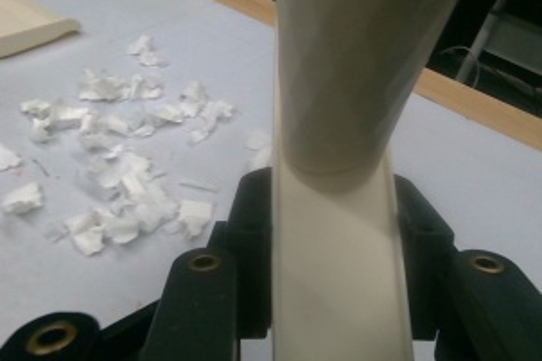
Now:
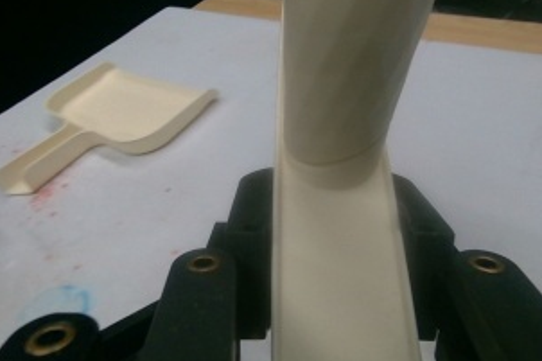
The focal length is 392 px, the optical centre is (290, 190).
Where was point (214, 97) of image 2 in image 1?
[75, 29]
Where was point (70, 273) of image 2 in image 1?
out of view
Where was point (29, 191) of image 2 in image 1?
out of view
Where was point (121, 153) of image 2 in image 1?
out of view
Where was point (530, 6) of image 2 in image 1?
[446, 59]
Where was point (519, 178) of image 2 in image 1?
hidden
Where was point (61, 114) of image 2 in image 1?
out of view
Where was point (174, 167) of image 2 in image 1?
[4, 80]
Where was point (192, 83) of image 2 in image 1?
[64, 12]
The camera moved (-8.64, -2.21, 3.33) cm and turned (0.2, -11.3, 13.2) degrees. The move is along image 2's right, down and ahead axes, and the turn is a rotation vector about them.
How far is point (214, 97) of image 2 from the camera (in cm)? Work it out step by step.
Same point in image 1: (75, 29)
Lens distortion: small
Corrected for the turn = (75, 29) rotated by (-0.2, 11.3, -13.2) degrees = (139, 85)
Shift in x = 139 - 214 = -75 px
Pixels from centre = 139 - 290 = -151 px
Depth = (focal length * move right - pixels from centre * move ahead) / shift = (392 * (-8.64) - (-151) * 3.33) / (-75) = (-3386.88 - (-502.83)) / (-75) = -2884.05 / (-75) = 38.5 cm
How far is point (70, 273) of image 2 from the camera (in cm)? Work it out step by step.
Same point in image 1: out of view, so can't triangulate
Depth: about 26.8 cm
